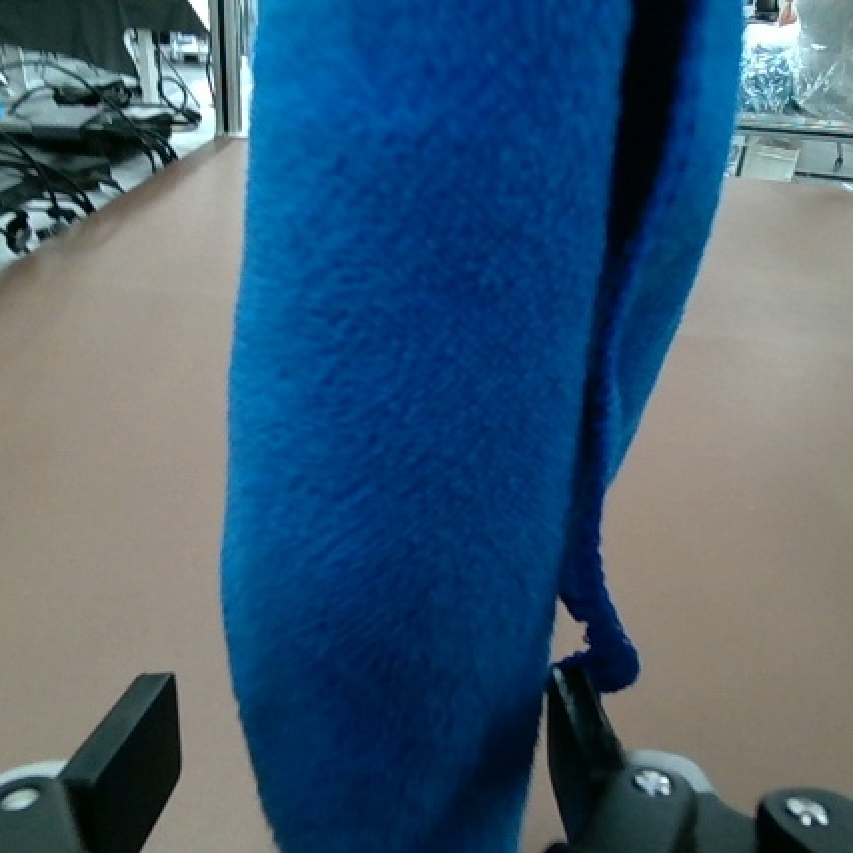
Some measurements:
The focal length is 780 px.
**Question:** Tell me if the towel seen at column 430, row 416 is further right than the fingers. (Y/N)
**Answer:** Y

